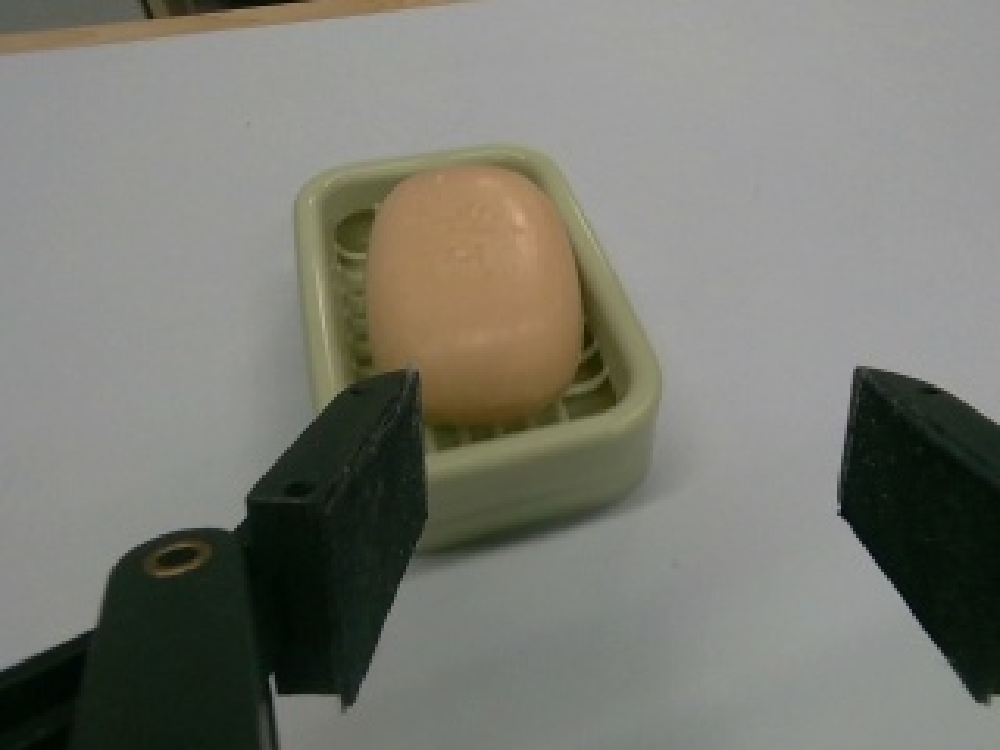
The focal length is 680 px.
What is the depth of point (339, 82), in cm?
30.6
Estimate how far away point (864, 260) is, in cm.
24.7
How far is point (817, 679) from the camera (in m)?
0.155
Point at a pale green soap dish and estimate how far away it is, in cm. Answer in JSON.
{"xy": [639, 410], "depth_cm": 16.1}
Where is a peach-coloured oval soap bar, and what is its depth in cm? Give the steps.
Location: (473, 289)
Opposite edges: (367, 296), (579, 296)
Span in the image = 579 − 367 = 212 px
Real span ≈ 5.5 cm
Depth = focal length × real span / span in the image = 680 × 5.5 / 212 = 17.6 cm
